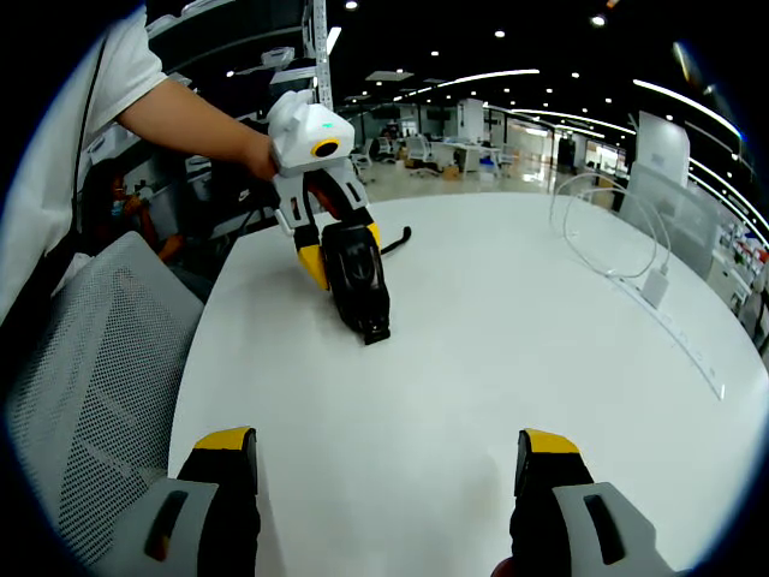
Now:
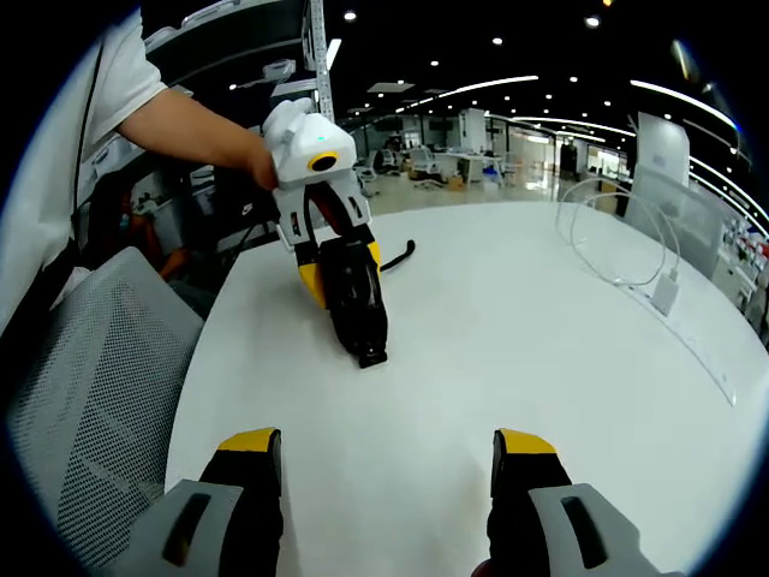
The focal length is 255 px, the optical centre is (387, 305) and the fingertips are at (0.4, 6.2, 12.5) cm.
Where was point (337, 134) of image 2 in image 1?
[338, 122]
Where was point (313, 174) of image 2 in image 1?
[315, 160]
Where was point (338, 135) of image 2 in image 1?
[339, 123]
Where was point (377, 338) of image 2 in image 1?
[381, 315]
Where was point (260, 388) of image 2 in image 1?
[261, 369]
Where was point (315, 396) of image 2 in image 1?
[317, 374]
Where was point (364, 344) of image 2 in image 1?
[367, 322]
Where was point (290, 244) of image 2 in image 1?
[290, 227]
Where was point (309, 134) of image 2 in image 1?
[313, 121]
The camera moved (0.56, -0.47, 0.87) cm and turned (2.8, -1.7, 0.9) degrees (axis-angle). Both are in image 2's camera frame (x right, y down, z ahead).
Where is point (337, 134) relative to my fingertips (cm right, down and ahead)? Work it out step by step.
In image 1: (338, 122)
Lens distortion: too large to triangulate
Depth ≈ 17.6 cm
Right of the camera ≈ -4.3 cm
Down from the camera ≈ -14.4 cm
From the fingertips = (right, down, depth) - fingertips = (-4.3, -14.4, 17.6) - (0.4, 6.2, 12.5) = (-4.7, -20.6, 5.1) cm
Between the fingers? no
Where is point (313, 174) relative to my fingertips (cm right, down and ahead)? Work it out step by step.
In image 1: (315, 160)
Lens distortion: too large to triangulate
Depth ≈ 20.3 cm
Right of the camera ≈ -6.8 cm
Down from the camera ≈ -11.9 cm
From the fingertips = (right, down, depth) - fingertips = (-6.8, -11.9, 20.3) - (0.4, 6.2, 12.5) = (-7.2, -18.1, 7.8) cm
Between the fingers? no
